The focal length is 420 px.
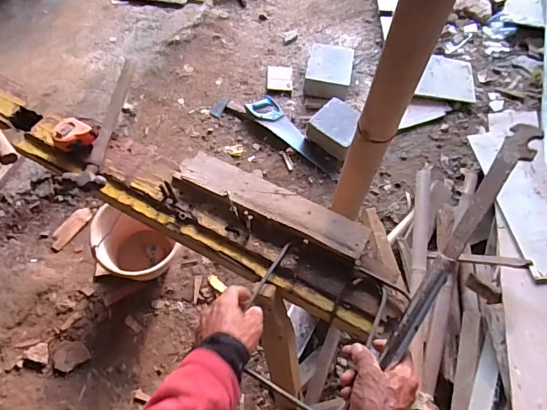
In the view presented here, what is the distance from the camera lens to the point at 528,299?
1266 mm

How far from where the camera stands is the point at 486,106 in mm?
2067

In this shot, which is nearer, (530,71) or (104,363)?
(104,363)

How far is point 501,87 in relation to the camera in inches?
85.16

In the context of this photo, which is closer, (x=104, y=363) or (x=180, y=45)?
(x=104, y=363)

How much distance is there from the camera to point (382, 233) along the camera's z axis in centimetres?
148.7

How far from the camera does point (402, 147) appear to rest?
1.898m

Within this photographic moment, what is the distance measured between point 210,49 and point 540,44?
5.961ft

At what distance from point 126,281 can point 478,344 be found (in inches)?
46.66

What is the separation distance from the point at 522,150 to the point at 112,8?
2386 mm

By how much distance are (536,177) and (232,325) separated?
5.007ft

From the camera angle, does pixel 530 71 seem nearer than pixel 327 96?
No

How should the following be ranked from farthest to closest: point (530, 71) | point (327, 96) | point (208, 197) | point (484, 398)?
1. point (530, 71)
2. point (327, 96)
3. point (484, 398)
4. point (208, 197)

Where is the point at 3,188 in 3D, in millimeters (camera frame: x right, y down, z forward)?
(-1058, -66, 1637)

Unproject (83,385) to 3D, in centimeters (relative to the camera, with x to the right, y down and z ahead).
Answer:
(-60.9, 58.0, 133.9)

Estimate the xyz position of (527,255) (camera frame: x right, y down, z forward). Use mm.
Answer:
(823, 164, 1355)

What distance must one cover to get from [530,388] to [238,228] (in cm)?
95.8

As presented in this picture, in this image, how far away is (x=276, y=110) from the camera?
1.937m

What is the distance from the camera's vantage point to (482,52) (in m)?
2.334

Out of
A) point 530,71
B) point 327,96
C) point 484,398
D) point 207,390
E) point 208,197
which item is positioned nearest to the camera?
point 207,390

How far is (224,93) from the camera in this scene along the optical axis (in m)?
2.044

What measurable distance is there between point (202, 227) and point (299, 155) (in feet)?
3.984

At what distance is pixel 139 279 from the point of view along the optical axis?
4.861ft
